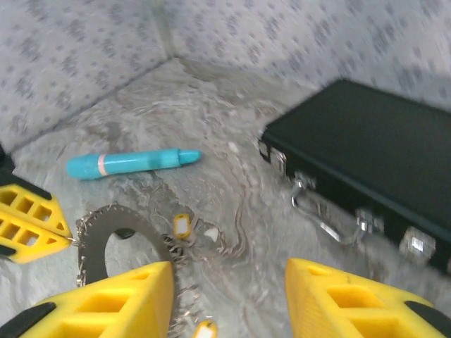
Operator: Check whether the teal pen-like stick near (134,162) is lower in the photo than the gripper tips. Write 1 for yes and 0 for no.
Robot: 0.
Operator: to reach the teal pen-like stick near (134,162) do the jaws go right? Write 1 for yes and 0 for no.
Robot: 0
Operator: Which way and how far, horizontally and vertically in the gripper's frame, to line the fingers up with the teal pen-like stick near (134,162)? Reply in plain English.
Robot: To center the teal pen-like stick near (134,162) on the tool axis, the gripper moves 0.156 m to the left and 0.116 m down.
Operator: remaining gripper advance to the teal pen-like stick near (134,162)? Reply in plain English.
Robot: Ignoring sideways offset, the teal pen-like stick near (134,162) is ahead of the fingertips along the gripper's pointing direction by 0.358 m.
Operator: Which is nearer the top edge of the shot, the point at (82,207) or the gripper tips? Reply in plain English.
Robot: The point at (82,207) is closer to the top edge than the gripper tips.
